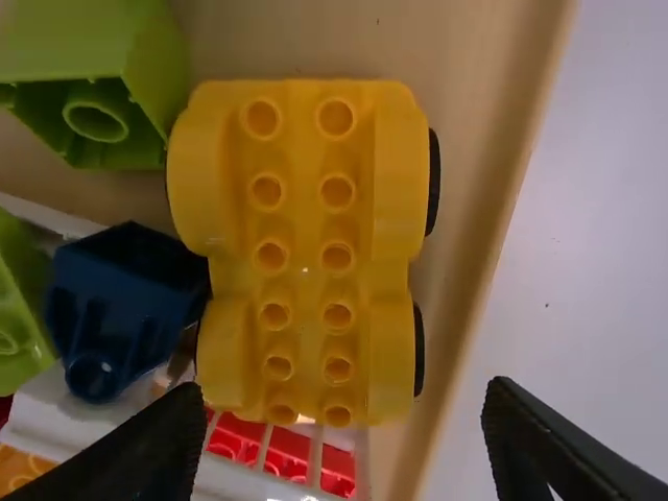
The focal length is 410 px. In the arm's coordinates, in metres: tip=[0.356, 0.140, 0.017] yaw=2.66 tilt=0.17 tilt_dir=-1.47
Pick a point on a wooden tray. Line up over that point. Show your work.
Wooden tray: pixel (513, 157)
Spot straight below the gripper: (349, 373)
Error right in the picture ≈ 0.043 m
Error up in the picture ≈ 0.054 m
Picture right, in the arm's axes = (cos(yaw), sin(yaw)) = (cos(2.66), sin(2.66)) = (-0.886, 0.463)
Picture up, in the arm's axes = (-sin(yaw), cos(yaw)) = (-0.463, -0.886)
Move = error right * picture right + error up * picture up = 0.043 * (-0.886, 0.463) + 0.054 * (-0.463, -0.886) = (-0.063, -0.028) m
New position = tip + move = (0.356, 0.140) + (-0.063, -0.028) = (0.293, 0.112) m
Length of the move = sqrt((-0.063)^2 + (-0.028)^2) = 0.069 m
Lined up before moving (within 0.02 m)? 0.069 >= 0.02, so no
